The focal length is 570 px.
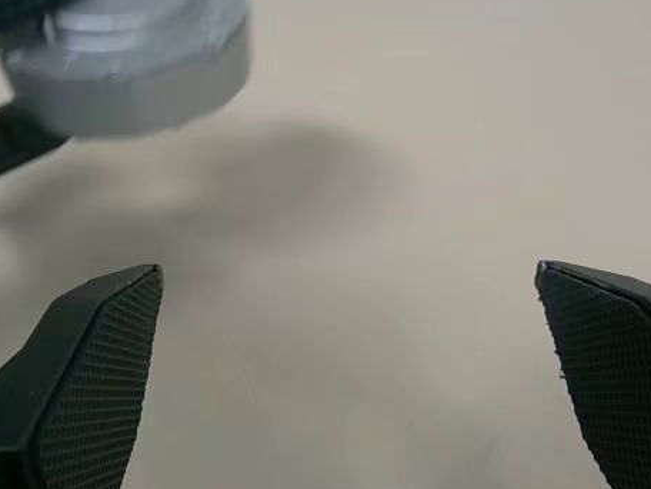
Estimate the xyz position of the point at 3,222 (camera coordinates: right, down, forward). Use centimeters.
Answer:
(-15.3, -1.0, 25.7)

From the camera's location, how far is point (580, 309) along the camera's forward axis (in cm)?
9.2

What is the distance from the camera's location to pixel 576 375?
9.3 cm

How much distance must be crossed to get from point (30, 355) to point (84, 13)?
139 mm

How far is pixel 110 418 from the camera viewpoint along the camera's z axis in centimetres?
7.5

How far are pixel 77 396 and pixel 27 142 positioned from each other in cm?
16.1

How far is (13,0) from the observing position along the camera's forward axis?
16.3cm

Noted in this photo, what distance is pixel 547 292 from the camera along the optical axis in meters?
0.102

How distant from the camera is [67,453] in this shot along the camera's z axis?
0.206ft

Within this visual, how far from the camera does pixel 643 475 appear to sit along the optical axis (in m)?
0.078

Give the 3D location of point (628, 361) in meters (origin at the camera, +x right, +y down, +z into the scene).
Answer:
(0.041, 0.016, 0.080)

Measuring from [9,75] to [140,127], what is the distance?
0.047 m

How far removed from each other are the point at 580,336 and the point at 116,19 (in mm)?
153

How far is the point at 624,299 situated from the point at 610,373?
0.47 inches

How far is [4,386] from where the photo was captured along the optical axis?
0.062 m

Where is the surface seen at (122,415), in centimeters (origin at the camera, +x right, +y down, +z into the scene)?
(-2.9, 2.5, 8.0)

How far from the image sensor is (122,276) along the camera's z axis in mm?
90

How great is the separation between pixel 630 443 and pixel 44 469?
74 millimetres
